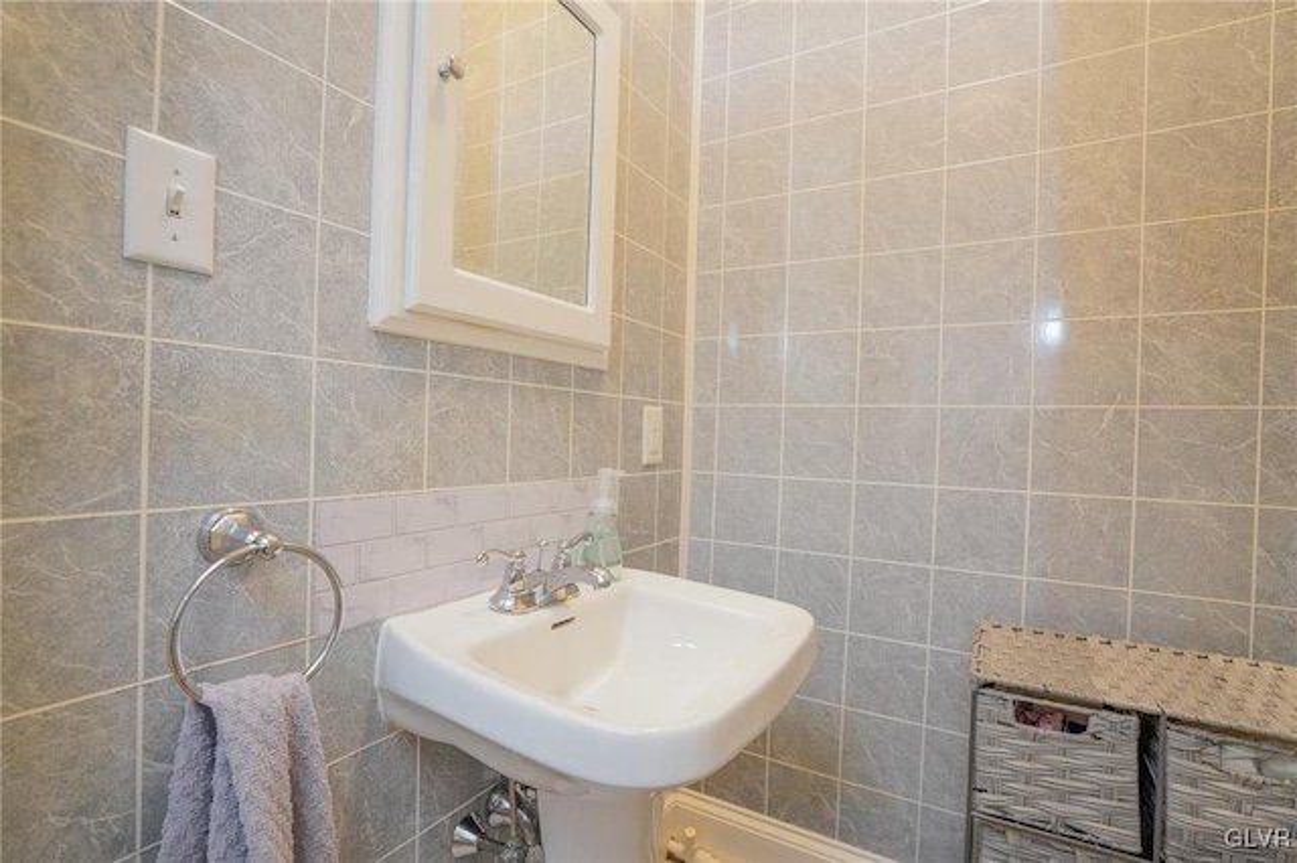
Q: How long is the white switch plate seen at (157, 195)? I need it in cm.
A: 11.7 centimeters
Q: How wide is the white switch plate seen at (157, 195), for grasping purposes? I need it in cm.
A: 8.0 centimeters
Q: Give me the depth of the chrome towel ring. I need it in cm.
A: 65.7 centimeters
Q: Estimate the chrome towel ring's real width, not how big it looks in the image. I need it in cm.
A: 14.8 centimeters
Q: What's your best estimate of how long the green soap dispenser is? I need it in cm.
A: 14.3 centimeters
